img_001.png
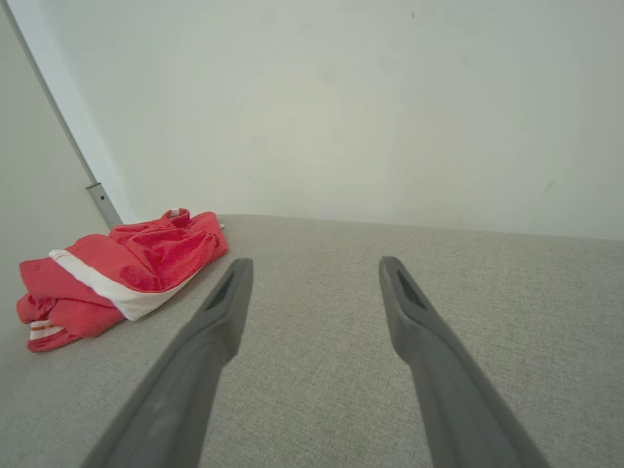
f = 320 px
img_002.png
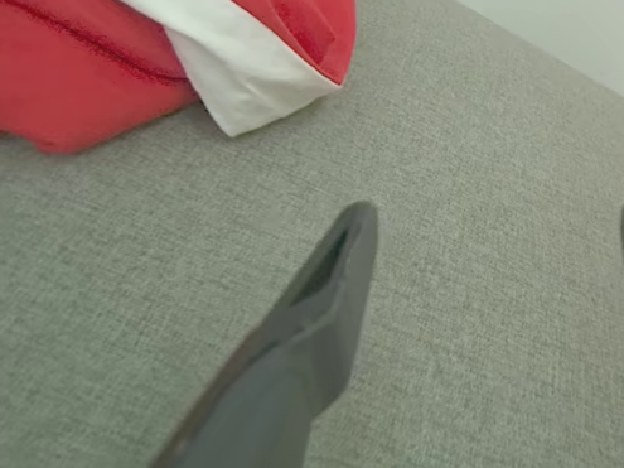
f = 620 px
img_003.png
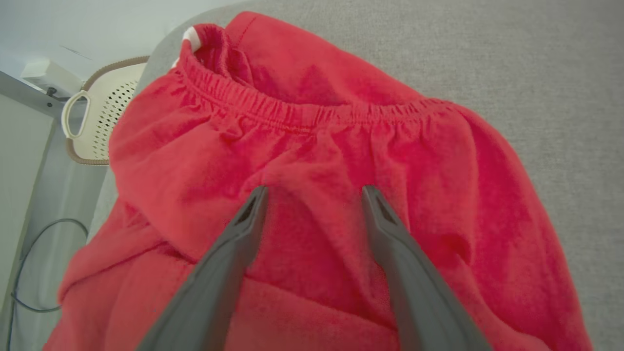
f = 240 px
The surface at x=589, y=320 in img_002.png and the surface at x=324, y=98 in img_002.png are thirteen centimetres apart.
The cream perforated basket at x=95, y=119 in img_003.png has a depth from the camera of fifty centimetres.
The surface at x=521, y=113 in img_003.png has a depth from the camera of twelve centimetres.
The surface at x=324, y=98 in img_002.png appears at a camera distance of twenty-four centimetres.
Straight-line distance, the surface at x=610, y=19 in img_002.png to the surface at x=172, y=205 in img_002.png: forty-six centimetres.
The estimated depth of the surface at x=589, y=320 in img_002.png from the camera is twenty-one centimetres.
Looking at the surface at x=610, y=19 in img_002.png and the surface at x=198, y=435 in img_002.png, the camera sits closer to the surface at x=198, y=435 in img_002.png.
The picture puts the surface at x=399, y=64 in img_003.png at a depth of fourteen centimetres.
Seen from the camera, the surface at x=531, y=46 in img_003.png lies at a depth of thirteen centimetres.
